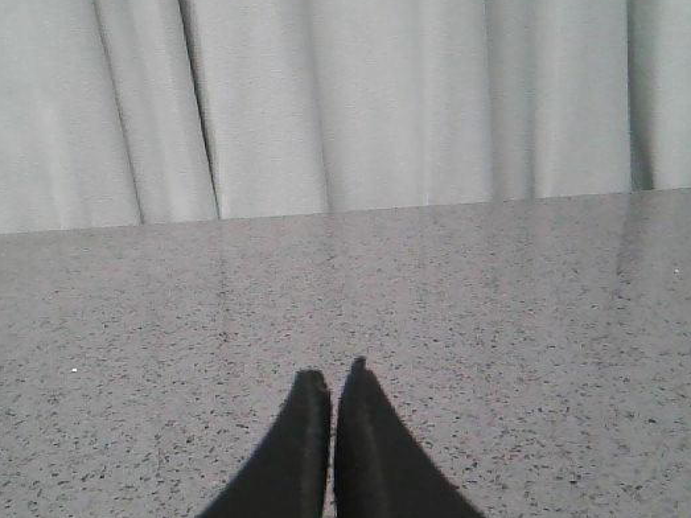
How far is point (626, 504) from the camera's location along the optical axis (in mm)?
245

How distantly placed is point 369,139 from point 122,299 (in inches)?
11.04

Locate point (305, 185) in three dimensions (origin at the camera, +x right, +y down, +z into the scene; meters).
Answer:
(-0.037, -0.068, 0.601)

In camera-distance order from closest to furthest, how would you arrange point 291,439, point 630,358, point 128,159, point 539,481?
point 291,439, point 539,481, point 630,358, point 128,159

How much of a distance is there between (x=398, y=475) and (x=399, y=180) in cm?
54.6

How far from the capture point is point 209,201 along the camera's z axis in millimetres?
600

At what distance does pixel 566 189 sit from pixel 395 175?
16.2 centimetres

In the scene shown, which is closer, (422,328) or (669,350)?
(669,350)

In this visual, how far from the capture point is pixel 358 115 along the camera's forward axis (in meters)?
0.61

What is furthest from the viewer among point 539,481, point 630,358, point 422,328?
point 422,328

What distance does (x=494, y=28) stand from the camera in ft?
1.90

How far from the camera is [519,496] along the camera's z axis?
25.1cm

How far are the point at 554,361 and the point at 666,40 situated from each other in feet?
1.29

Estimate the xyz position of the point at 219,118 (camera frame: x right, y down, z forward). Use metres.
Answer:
(-0.111, -0.125, 0.571)

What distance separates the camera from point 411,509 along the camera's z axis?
0.07 metres

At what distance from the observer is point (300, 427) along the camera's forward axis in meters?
0.09

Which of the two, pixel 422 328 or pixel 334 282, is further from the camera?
pixel 334 282

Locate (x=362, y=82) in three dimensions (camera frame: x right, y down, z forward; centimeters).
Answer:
(1.6, -16.3, 59.5)

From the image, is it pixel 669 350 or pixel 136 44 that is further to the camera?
pixel 136 44

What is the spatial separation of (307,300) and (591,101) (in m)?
0.34

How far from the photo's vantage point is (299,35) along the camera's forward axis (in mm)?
560

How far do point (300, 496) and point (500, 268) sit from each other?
0.40 meters

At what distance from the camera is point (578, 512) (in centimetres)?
24.3
